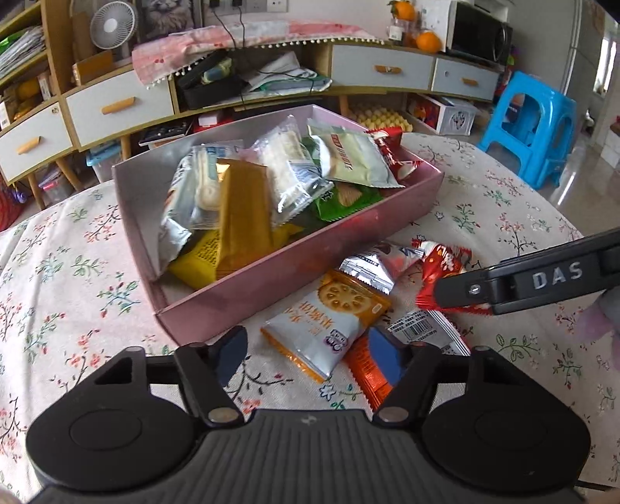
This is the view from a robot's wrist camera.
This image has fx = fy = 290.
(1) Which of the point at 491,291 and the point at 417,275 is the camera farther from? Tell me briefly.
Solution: Looks like the point at 417,275.
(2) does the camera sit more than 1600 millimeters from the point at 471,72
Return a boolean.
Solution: false
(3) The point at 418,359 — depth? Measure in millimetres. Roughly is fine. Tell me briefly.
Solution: It's about 87 millimeters away.
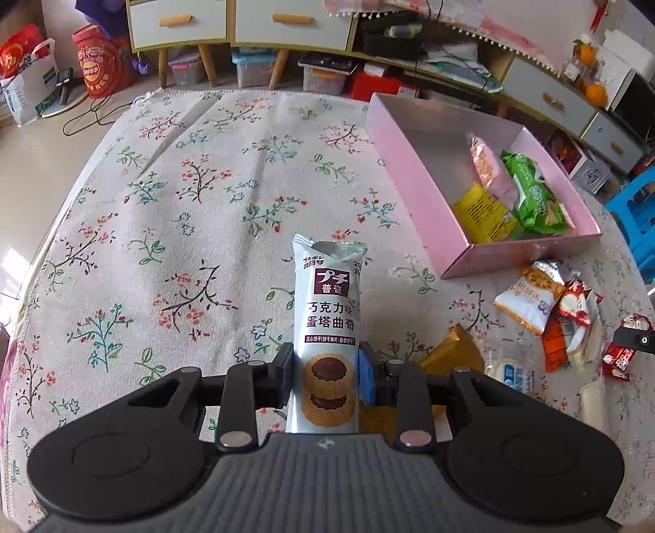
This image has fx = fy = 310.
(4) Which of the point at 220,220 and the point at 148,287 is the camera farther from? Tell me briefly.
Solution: Looks like the point at 220,220.
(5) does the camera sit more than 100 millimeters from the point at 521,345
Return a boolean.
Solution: true
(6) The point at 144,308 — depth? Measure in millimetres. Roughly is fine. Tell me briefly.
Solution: It's about 176 millimeters away.
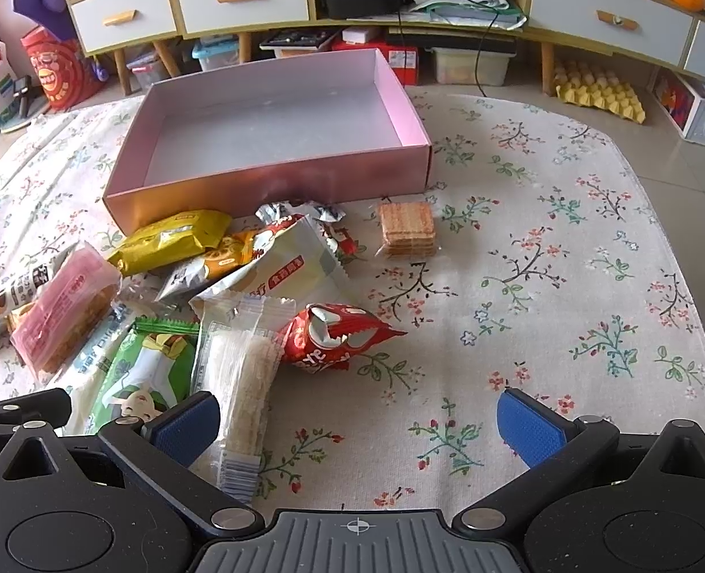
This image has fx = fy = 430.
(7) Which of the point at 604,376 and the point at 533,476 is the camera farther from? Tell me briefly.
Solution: Looks like the point at 604,376.
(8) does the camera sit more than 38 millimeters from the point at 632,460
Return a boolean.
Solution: true
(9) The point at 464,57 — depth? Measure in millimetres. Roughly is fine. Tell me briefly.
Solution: It's about 986 millimeters away.
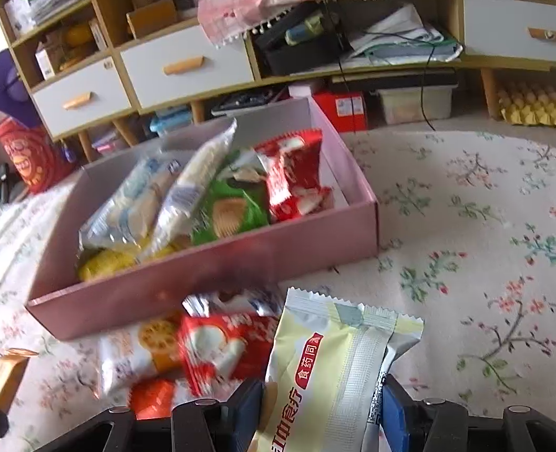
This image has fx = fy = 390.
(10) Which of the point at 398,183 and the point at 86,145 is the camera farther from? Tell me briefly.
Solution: Looks like the point at 86,145.
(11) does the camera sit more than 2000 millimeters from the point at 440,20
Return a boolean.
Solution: false
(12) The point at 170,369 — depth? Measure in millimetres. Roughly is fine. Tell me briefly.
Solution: It's about 210 millimeters away.
